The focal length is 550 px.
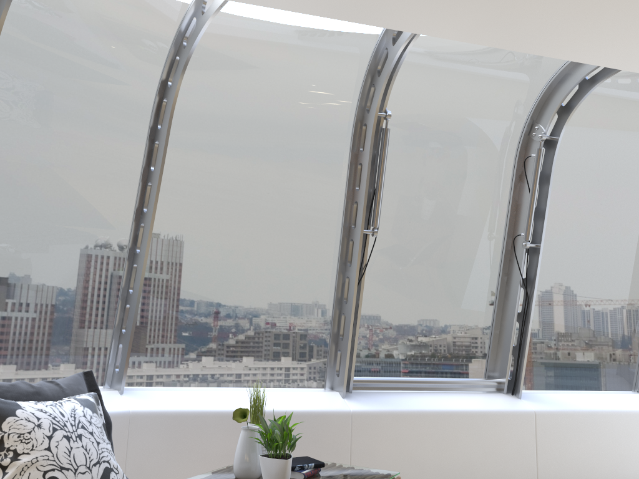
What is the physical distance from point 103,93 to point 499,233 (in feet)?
10.8

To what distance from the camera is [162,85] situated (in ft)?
12.8

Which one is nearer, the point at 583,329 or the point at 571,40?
the point at 571,40

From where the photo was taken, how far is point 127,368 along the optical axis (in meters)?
3.89

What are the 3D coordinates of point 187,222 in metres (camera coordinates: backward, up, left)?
(-4.13, 0.12, 0.98)

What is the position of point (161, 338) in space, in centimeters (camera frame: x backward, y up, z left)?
(-419, -75, 119)

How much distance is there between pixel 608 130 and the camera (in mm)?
4764

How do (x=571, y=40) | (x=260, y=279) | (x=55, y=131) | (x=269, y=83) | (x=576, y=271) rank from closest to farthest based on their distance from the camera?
(x=571, y=40), (x=55, y=131), (x=269, y=83), (x=260, y=279), (x=576, y=271)

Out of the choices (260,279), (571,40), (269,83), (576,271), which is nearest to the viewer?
(571,40)

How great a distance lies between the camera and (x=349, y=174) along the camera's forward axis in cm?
433

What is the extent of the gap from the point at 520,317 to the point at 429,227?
1.10 meters

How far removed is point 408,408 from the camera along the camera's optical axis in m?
4.20

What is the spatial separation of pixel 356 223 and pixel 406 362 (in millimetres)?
1284

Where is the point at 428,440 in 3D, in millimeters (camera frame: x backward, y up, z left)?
(-4159, -1512, -818)

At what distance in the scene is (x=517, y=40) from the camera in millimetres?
3245

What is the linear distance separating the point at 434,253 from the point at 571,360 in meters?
1.74

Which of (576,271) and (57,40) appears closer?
(57,40)

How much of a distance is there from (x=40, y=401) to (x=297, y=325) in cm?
245

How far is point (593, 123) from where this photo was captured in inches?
185

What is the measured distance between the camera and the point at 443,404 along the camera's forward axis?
434 cm

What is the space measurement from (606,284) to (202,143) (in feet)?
12.5

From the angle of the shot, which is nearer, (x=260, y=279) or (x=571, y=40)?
(x=571, y=40)

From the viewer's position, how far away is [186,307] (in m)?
4.20
